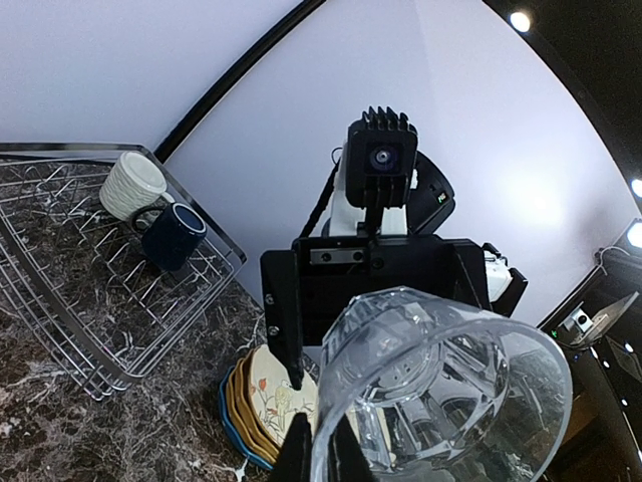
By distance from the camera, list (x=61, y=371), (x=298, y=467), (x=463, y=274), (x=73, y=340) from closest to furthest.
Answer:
(x=298, y=467) → (x=463, y=274) → (x=61, y=371) → (x=73, y=340)

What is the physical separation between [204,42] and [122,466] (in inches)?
29.46

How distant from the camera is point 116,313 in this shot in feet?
1.367

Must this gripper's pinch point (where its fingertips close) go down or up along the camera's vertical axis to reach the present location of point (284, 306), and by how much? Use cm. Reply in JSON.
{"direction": "up", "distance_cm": 2.3}

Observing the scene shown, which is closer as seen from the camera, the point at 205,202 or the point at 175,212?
the point at 175,212

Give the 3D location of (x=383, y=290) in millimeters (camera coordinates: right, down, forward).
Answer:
(42, 29, 200)

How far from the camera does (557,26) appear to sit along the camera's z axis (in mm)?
1588

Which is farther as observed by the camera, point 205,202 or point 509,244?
point 205,202

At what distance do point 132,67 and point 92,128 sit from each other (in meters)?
0.147

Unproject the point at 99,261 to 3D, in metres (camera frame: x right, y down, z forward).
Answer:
(-0.322, 0.029, 0.453)

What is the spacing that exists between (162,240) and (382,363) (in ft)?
1.713

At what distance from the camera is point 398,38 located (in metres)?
0.729

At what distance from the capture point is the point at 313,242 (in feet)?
0.719

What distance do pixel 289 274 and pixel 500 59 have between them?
0.840m

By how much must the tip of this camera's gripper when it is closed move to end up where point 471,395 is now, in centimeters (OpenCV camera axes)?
(6.2, 0.8, 2.8)

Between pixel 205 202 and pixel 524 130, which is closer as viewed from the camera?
pixel 524 130

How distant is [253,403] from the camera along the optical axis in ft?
1.324

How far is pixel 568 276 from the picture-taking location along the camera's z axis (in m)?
0.718

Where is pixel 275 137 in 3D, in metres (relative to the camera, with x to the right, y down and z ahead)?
(-0.092, -0.257, 0.815)

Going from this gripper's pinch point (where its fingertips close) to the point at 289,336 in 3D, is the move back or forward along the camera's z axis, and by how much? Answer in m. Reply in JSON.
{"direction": "forward", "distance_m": 0.063}

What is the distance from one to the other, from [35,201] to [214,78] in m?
0.534

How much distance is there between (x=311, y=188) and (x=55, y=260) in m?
0.578

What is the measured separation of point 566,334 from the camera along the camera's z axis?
0.713 meters

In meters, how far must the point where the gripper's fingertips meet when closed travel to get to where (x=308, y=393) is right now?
0.501

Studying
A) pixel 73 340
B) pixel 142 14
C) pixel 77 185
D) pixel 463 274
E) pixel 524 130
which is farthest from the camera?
pixel 524 130

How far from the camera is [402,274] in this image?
8.10 inches

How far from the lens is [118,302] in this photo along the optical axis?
43.5 centimetres
